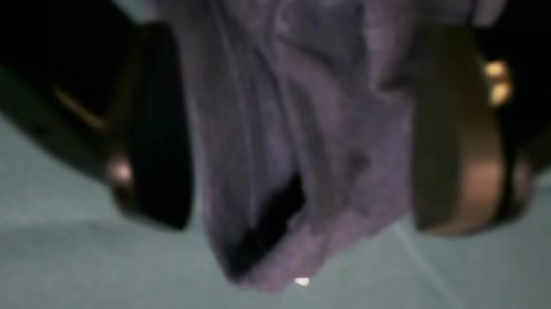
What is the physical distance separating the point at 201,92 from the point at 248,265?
0.069 meters

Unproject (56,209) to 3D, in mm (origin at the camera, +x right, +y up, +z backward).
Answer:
(-67, -17, -160)

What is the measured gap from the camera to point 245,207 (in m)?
0.199

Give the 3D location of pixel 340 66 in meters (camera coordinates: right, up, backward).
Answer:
(0.024, 0.033, -0.191)

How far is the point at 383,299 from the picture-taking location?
0.844 feet

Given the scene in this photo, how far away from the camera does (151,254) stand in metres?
0.180

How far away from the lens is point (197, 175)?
0.187 metres

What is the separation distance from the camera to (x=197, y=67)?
0.180m

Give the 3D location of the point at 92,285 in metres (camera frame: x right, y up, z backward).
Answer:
(-0.060, -0.043, -0.170)

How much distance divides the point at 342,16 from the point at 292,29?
0.85 inches

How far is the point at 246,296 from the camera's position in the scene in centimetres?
20.6

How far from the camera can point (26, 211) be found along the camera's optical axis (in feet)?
0.510

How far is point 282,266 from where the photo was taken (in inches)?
6.77

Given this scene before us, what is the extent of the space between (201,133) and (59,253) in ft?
0.195

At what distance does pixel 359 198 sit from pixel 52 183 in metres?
0.114

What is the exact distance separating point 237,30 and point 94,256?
0.301 ft

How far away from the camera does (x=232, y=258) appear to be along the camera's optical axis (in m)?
0.197
